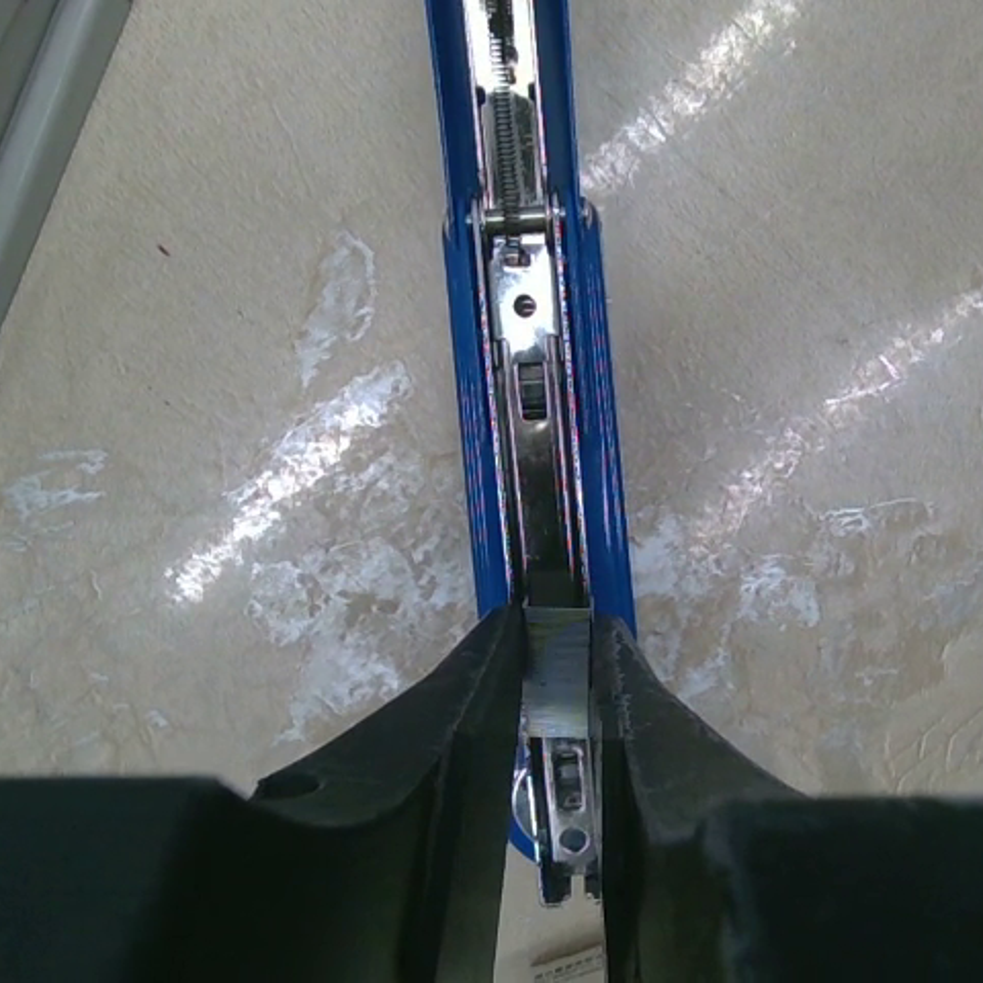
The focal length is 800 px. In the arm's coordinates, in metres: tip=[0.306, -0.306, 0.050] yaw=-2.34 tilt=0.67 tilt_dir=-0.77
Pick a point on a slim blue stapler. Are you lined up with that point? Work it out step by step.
Slim blue stapler: pixel (533, 390)
Going straight down, the gripper lands at: (556, 629)
Offset right in the picture ≈ -0.005 m
Offset up in the picture ≈ 0.044 m
Picture right, in the arm's axes = (cos(yaw), sin(yaw)) = (cos(-2.34), sin(-2.34)) = (-0.696, -0.718)
Picture up, in the arm's axes = (-sin(yaw), cos(yaw)) = (0.718, -0.696)
Move = offset right × picture right + offset up × picture up = -0.005 × (-0.696, -0.718) + 0.044 × (0.718, -0.696) = (0.035, -0.027) m
Goal = tip + move = (0.306, -0.306) + (0.035, -0.027) = (0.341, -0.333) m
Distance to move = √(0.035² + (-0.027)²) = 0.044 m
Lined up (within 0.02 m)? 0.044 ≥ 0.02, so no
